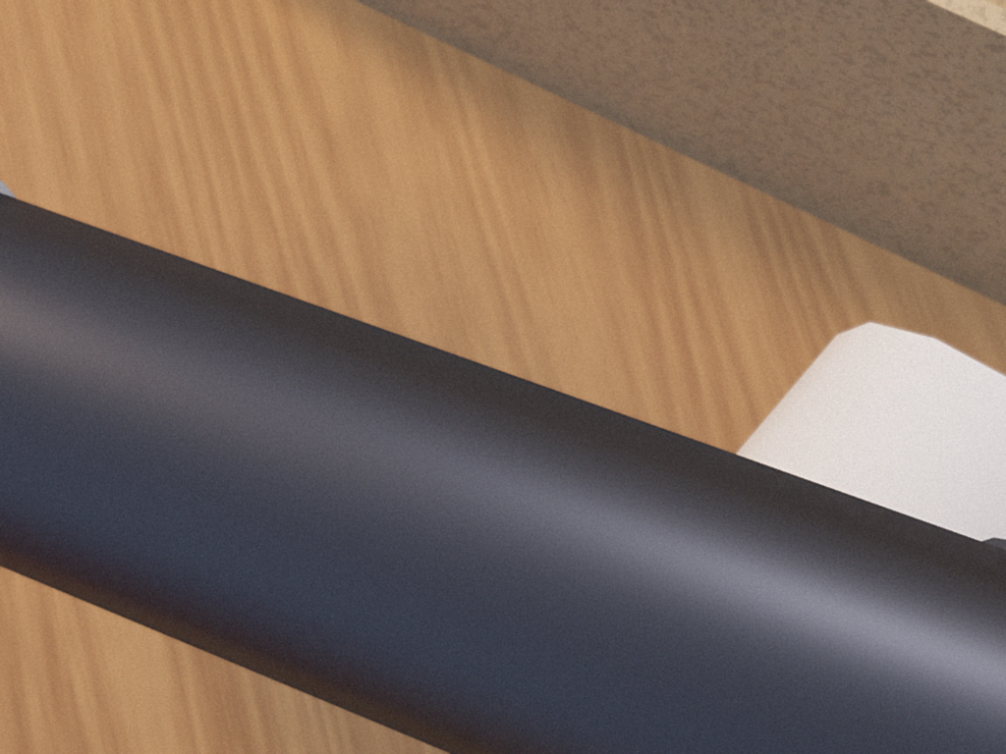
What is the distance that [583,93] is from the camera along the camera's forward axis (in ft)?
2.09

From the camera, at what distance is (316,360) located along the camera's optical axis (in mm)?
349

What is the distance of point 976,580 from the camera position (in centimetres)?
32.0

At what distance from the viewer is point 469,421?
1.114 feet

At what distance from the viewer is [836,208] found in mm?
621

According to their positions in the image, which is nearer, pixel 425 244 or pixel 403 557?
pixel 403 557

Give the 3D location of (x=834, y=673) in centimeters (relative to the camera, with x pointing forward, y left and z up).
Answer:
(31.0, -5.9, -5.3)

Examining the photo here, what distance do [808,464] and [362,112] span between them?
0.992 feet

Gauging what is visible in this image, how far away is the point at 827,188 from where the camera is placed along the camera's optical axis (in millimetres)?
610

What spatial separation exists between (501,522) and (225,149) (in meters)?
0.35

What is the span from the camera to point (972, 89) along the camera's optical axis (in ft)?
1.65

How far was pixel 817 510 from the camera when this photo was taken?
0.33 meters

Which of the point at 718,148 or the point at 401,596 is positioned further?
the point at 718,148

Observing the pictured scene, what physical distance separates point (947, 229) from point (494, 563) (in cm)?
32.0

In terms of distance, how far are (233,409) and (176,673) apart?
0.28m

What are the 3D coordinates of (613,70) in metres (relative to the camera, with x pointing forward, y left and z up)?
(0.607, -0.039, 0.107)

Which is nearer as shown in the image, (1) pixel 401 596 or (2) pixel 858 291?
(1) pixel 401 596

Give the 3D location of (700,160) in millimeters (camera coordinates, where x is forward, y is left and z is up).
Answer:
(641, -73, 80)

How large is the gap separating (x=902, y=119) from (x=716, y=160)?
0.10m

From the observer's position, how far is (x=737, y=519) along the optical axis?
1.071 feet

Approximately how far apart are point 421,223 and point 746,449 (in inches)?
9.33
